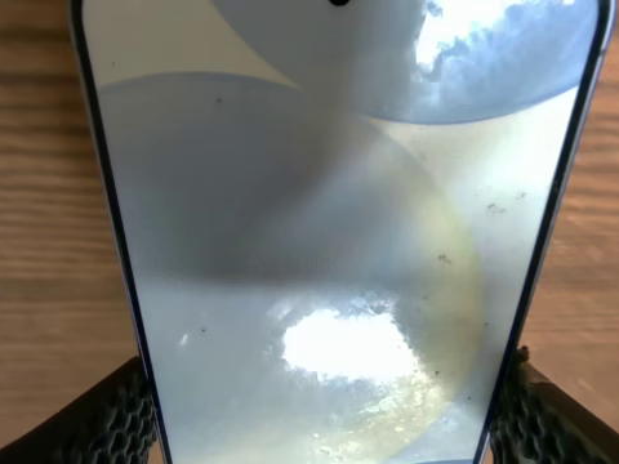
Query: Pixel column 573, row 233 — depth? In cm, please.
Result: 12.9
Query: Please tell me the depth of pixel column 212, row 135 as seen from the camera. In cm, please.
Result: 7.1
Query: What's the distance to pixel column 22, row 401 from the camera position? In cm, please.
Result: 15.4
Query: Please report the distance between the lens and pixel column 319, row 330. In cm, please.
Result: 8.7
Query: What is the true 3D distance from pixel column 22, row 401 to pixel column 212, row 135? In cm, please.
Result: 14.7
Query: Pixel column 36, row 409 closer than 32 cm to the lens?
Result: yep
